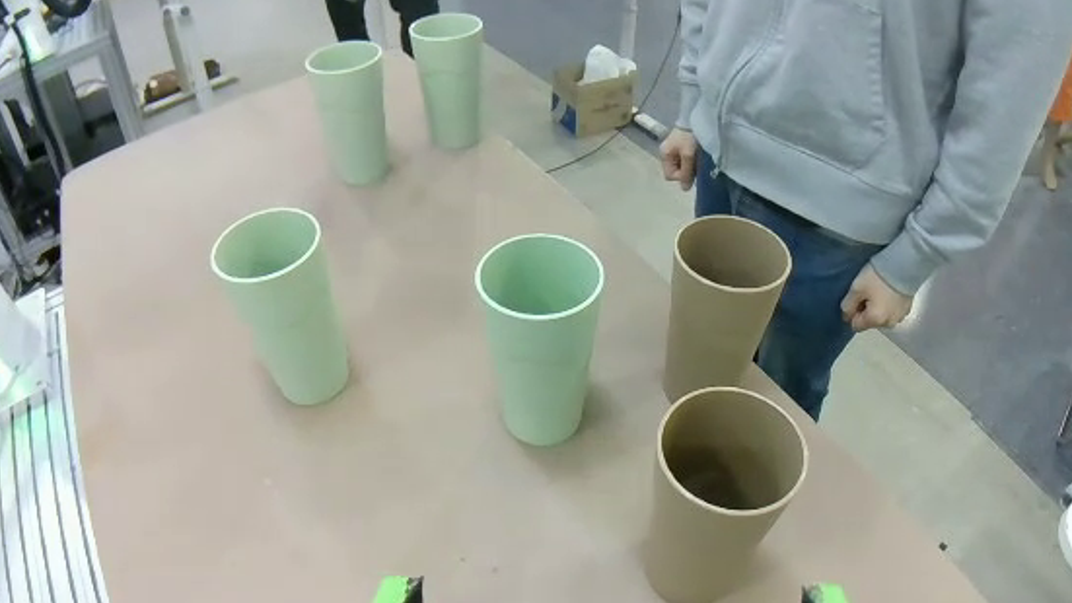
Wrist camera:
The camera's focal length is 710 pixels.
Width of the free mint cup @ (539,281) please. 0.073 m.
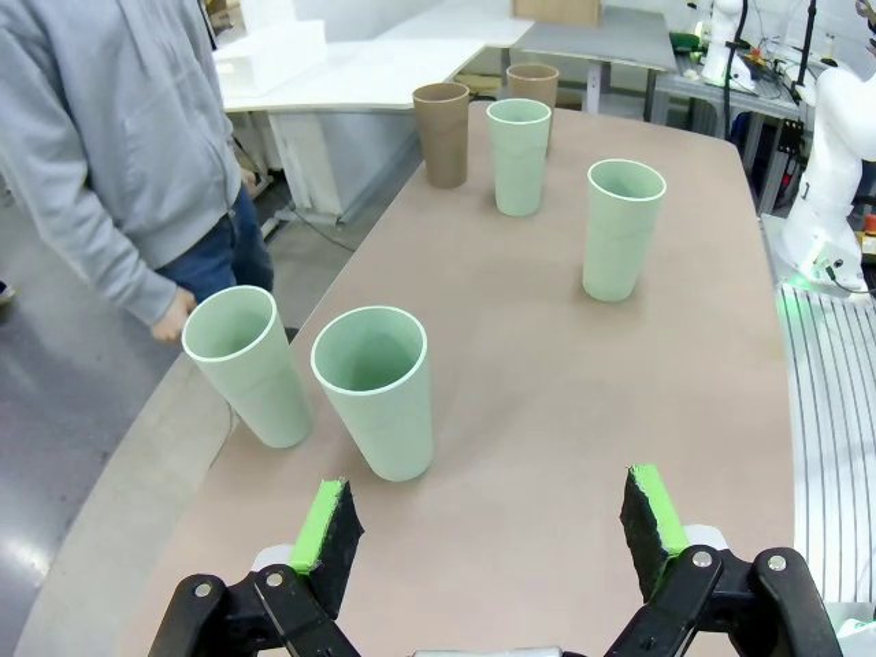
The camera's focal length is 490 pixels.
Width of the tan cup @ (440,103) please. 0.074 m.
